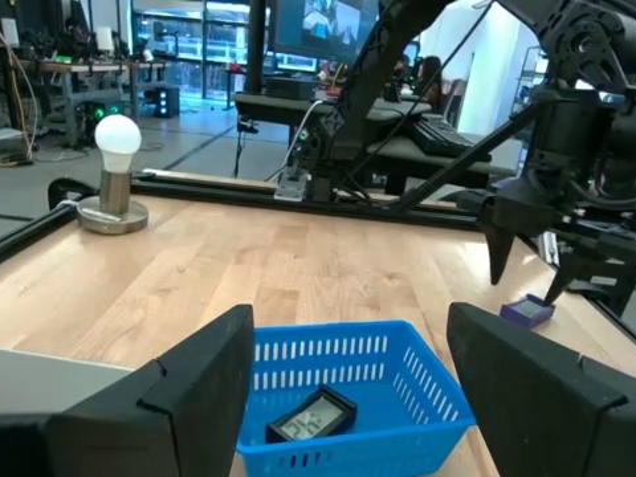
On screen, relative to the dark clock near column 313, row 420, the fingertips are higher.
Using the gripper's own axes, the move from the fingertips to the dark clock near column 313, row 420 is 8 millimeters left, 166 millimeters down and 146 millimeters forward.
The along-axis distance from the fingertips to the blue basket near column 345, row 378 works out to 198 millimeters.
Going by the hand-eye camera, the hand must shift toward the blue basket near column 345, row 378 down.
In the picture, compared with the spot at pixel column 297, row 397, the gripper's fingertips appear higher.
